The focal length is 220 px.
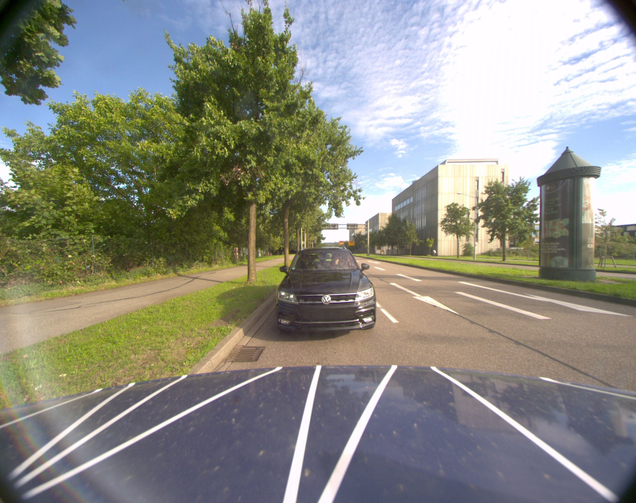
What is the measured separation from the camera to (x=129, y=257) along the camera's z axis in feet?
31.2

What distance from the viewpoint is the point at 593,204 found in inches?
333

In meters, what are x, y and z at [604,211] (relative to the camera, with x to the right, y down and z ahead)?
(23.29, -3.46, 18.23)

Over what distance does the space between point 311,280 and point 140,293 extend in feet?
23.6

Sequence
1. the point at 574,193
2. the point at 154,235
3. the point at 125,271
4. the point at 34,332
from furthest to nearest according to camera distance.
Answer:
1. the point at 154,235
2. the point at 125,271
3. the point at 574,193
4. the point at 34,332

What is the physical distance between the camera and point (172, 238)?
13751mm

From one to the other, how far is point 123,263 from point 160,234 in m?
2.59

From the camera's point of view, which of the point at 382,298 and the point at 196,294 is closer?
the point at 382,298

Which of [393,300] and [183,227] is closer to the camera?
[393,300]

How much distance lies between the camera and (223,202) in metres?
11.7

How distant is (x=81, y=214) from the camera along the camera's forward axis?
901 cm

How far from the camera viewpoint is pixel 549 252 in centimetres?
907

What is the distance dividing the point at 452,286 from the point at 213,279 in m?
11.6

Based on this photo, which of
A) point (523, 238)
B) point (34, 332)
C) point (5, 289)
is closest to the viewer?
point (34, 332)

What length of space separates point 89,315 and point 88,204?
22.9 feet

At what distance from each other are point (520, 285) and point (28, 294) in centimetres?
1584

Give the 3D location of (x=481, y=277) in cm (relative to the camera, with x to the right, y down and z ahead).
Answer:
(787, 115, 1083)

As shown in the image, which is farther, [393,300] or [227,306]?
[393,300]

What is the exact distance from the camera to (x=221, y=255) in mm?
18338

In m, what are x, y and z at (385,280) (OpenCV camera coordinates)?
(3.55, 1.39, 11.94)

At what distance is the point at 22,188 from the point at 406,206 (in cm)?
8418

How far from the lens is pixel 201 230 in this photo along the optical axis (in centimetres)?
1496

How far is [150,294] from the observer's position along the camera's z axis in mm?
7928
